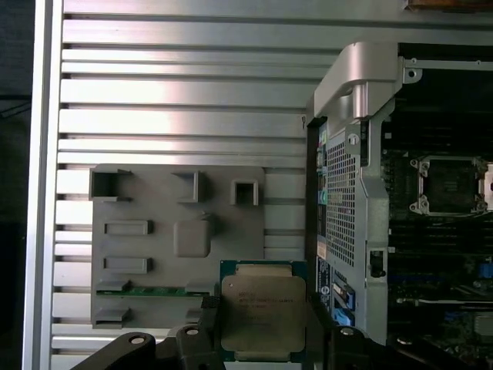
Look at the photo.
If the camera may only move in a straight line, which of the grey plastic block at (177, 242) or the narrow green circuit-board strip is the longer trip to bump?
1. the narrow green circuit-board strip
2. the grey plastic block
1. the narrow green circuit-board strip
If this scene were split into depth-ordered layers for compositing, would the layer for the narrow green circuit-board strip sit above the layer for the grey plastic block at (177, 242)?
1. yes
2. no
2. no
If a laser pointer's dot moved from the grey plastic block at (177, 242) to the cpu on a screen displaying this picture, would it travel right or left?
1. right
2. left
1. right
To shrink the gap between the narrow green circuit-board strip and the cpu, which way in the picture should the narrow green circuit-board strip be slid, right or left?
1. right
2. left
1. right
Moving the open computer case at (359, 177) which way, right or left, would make it less off-centre in the picture?
1. left
2. right
1. left
